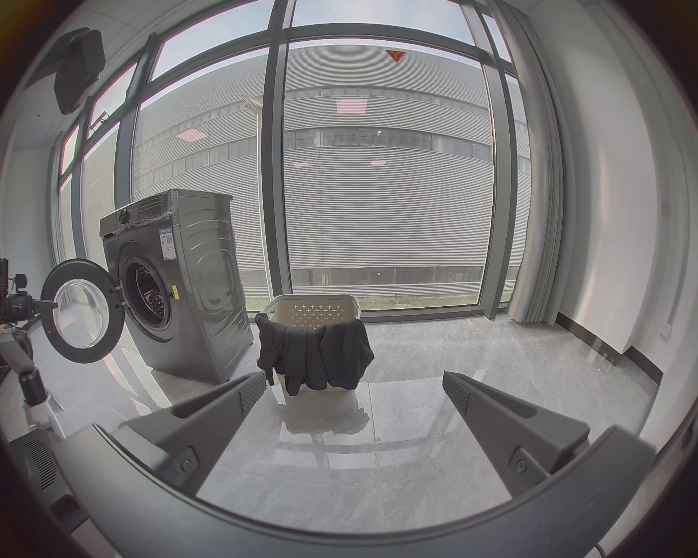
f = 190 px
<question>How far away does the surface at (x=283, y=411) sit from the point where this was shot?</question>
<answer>62.0 centimetres.</answer>
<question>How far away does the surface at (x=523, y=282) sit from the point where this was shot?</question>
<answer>101.7 centimetres.</answer>
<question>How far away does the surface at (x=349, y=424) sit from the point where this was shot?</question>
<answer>57.8 centimetres.</answer>
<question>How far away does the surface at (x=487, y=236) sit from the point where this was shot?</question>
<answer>116.0 centimetres.</answer>
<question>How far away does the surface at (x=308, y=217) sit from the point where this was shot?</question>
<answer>110.6 centimetres.</answer>
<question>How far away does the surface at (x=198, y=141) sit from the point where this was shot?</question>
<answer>88.8 centimetres.</answer>
